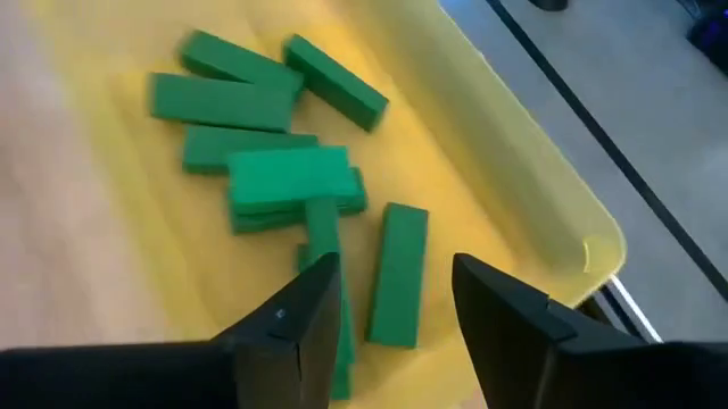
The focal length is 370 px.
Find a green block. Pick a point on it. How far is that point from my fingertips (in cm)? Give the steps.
Where the fingertips would meet: pixel (406, 267), depth ~ 10.9 cm
Green block: pixel (334, 84), depth ~ 22.5 cm
Ahead = object depth - fingertip depth = 22.5 - 10.9 = 11.6 cm
Right of the fingertips ~ -3.2 cm
Down from the fingertips ~ -9.2 cm
Distance = sqrt(ahead**2 + right**2 + down**2) = sqrt(11.6**2 + (-3.2)**2 + (-9.2)**2) = 15.1 cm
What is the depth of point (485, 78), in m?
0.213
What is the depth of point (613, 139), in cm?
161.7
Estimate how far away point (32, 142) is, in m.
0.192
